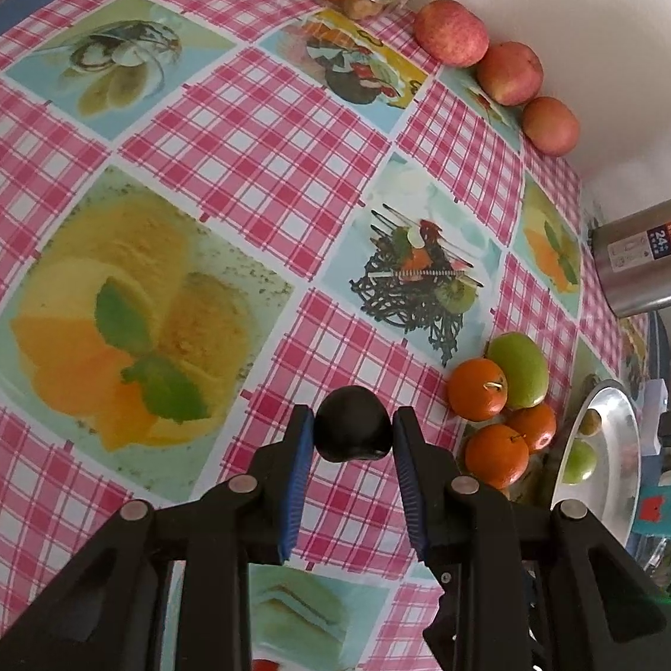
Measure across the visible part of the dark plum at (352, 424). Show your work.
Actual size ~ 2.6 cm
Edges: (350, 385), (354, 460)
Size in the image = sqrt((354 - 350)**2 + (460 - 385)**2) = 75 px
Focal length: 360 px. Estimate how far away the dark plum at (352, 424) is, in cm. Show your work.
Depth = focal length * actual size / size in the image = 360 * 2.6 / 75 = 12.5 cm
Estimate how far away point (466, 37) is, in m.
0.260
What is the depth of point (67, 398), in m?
0.114
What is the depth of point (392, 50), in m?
0.264
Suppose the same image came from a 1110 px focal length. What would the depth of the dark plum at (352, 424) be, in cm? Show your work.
Depth = focal length * actual size / size in the image = 1110 * 2.6 / 75 = 38.5 cm
